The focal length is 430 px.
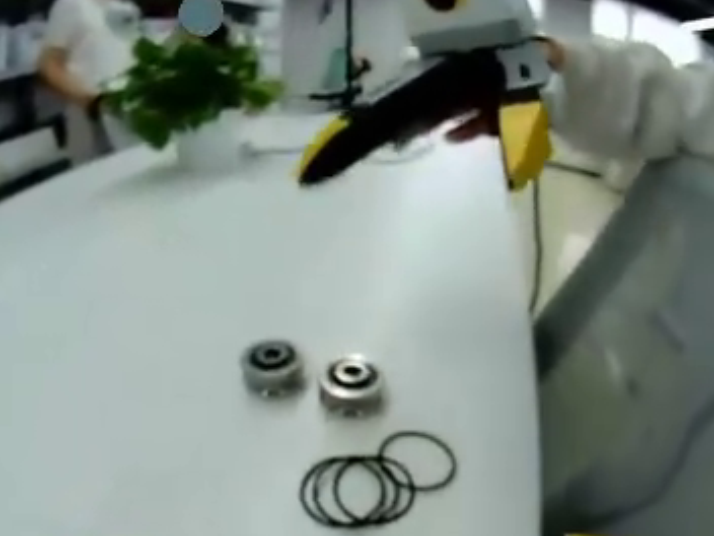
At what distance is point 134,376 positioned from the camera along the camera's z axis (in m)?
0.273

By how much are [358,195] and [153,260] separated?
334 millimetres

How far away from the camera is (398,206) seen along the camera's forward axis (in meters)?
0.630

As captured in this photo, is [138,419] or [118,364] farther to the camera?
[118,364]

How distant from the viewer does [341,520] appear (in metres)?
0.184

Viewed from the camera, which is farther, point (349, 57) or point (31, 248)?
point (349, 57)

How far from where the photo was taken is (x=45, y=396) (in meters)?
0.246

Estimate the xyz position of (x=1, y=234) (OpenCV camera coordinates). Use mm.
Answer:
(-651, -100, 600)

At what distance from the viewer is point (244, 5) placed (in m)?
3.518

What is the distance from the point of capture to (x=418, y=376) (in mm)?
286

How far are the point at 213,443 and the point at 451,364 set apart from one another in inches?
6.79

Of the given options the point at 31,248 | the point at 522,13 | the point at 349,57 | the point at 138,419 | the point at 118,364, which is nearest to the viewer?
the point at 522,13

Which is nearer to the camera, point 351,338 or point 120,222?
point 351,338

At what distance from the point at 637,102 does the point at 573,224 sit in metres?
2.906

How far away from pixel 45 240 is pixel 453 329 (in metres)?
0.598

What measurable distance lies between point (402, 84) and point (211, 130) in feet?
2.107

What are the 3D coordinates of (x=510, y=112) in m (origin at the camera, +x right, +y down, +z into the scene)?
(0.083, -0.089, 0.218)

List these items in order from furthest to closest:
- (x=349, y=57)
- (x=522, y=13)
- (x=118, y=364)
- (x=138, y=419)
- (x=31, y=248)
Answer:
(x=349, y=57) → (x=31, y=248) → (x=118, y=364) → (x=138, y=419) → (x=522, y=13)

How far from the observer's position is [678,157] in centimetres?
25.2

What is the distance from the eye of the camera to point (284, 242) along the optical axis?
49.2 cm

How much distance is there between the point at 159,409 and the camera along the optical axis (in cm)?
24.6

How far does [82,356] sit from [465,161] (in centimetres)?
90.3

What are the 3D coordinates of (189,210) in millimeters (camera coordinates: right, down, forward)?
(-249, -94, 615)
